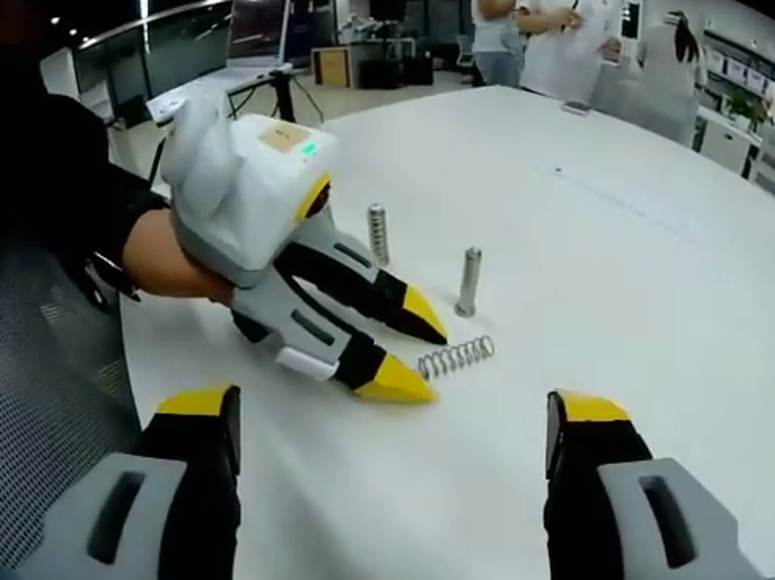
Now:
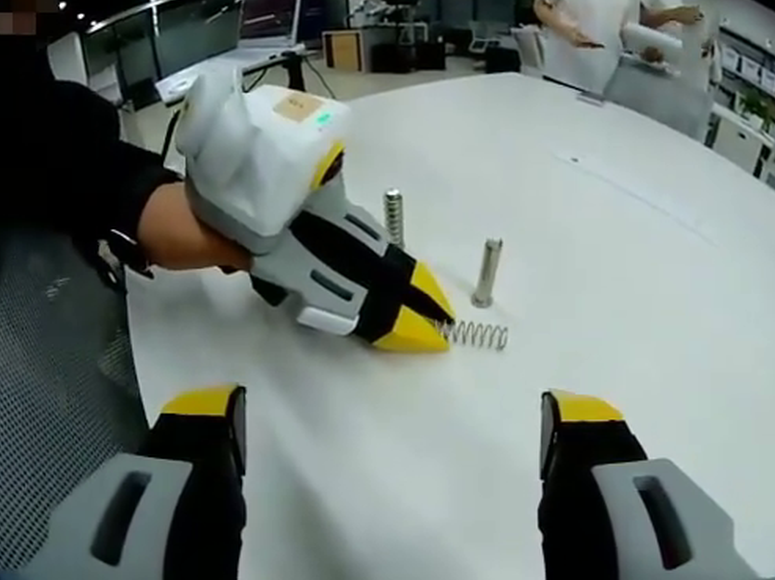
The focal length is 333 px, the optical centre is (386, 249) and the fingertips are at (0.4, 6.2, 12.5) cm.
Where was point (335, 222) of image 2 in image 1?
[325, 251]
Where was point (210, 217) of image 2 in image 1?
[195, 249]
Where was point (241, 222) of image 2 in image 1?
[225, 254]
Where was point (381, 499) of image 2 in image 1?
[376, 510]
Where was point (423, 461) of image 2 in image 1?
[417, 472]
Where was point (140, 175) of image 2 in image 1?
[129, 198]
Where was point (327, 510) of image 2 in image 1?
[325, 521]
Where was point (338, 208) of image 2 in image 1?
[327, 237]
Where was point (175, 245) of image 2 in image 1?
[160, 273]
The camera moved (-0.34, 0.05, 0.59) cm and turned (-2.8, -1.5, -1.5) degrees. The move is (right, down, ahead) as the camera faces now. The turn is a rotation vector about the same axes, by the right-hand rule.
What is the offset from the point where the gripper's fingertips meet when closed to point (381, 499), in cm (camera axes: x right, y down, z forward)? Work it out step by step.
In image 1: (376, 510)
Lens distortion: too large to triangulate
Depth by eye ≈ 14.2 cm
Right of the camera ≈ -0.3 cm
Down from the camera ≈ 13.4 cm
From the fingertips = (right, down, depth) - fingertips = (-0.3, 13.4, 14.2) - (0.4, 6.2, 12.5) = (-0.7, 7.2, 1.7) cm
Between the fingers? no
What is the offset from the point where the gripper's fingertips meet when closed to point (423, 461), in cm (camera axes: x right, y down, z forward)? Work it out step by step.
In image 1: (417, 472)
Lens distortion: too large to triangulate
Depth by eye ≈ 15.9 cm
Right of the camera ≈ 2.1 cm
Down from the camera ≈ 11.9 cm
From the fingertips = (right, down, depth) - fingertips = (2.1, 11.9, 15.9) - (0.4, 6.2, 12.5) = (1.7, 5.7, 3.4) cm
Between the fingers? no
